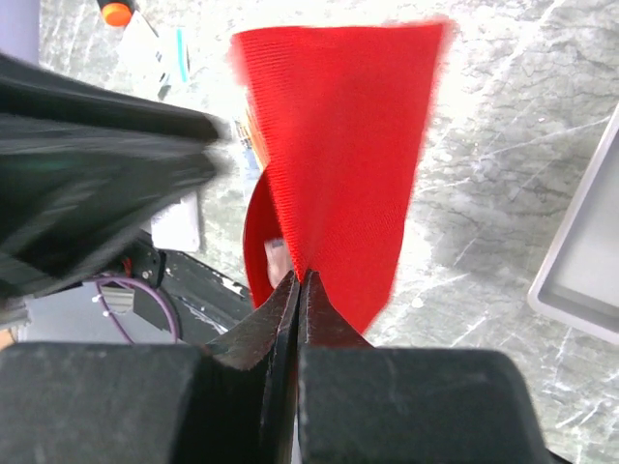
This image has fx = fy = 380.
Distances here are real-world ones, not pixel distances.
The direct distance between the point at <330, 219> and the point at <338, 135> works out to 0.031 meters.
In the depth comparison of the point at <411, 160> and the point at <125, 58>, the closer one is the point at <411, 160>.
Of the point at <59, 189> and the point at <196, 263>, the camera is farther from the point at <196, 263>.
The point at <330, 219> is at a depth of 0.145 meters.
